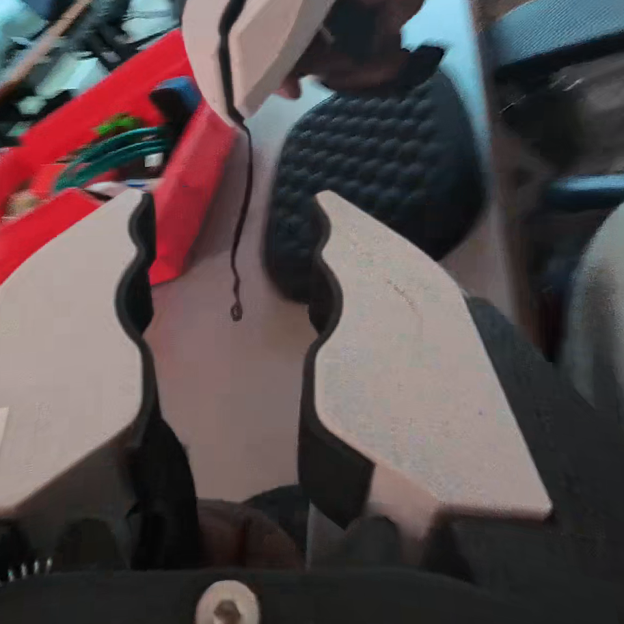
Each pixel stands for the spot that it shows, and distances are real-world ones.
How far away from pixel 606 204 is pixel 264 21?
408 mm

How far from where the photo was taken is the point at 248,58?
149 mm

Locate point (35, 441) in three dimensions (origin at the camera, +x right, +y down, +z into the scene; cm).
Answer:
(-3.5, 1.6, 6.8)

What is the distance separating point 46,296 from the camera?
0.09 m

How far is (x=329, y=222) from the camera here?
112 millimetres

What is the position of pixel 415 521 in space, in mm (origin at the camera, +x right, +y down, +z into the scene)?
(11, 23, 69)

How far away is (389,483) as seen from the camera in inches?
2.76

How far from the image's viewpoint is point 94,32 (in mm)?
3075

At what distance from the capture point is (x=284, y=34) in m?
0.15

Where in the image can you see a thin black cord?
(241, 221)

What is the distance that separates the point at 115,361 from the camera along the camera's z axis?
7.9 cm

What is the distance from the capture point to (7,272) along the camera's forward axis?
39.6 centimetres
